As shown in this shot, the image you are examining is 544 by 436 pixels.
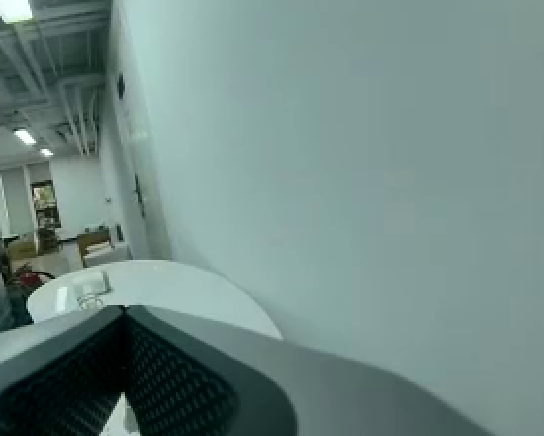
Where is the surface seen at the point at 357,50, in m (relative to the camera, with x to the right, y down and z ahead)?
(0.113, -0.188, 0.350)

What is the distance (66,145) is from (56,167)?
1.409 feet

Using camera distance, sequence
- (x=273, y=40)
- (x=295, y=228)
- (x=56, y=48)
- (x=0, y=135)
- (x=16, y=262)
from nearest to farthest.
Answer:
1. (x=273, y=40)
2. (x=295, y=228)
3. (x=56, y=48)
4. (x=0, y=135)
5. (x=16, y=262)

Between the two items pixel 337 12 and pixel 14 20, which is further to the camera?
pixel 14 20

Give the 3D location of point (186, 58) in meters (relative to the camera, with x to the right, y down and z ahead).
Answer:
(-0.200, -0.429, 0.729)

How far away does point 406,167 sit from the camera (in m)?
0.36

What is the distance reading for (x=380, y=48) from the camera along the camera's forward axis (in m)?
0.33

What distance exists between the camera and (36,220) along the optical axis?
3.34 meters

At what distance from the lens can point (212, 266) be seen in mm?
976

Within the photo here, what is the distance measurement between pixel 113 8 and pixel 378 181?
5.275 feet

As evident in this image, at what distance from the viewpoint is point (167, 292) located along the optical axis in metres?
0.83

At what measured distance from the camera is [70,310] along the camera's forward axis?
722mm

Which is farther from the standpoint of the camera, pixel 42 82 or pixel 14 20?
pixel 42 82

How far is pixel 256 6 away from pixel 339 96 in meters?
0.22

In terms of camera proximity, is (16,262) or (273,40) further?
(16,262)

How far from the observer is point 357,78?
36.6 cm

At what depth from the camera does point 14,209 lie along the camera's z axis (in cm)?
314.0

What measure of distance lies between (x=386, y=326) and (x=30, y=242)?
4.45m

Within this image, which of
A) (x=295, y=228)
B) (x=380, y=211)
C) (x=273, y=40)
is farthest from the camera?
(x=295, y=228)

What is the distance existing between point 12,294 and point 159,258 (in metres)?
1.30

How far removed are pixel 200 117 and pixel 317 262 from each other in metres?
0.47

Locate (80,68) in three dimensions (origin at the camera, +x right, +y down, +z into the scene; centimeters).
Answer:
(-165.6, -138.3, 214.4)

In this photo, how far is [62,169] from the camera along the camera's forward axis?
345.4 centimetres
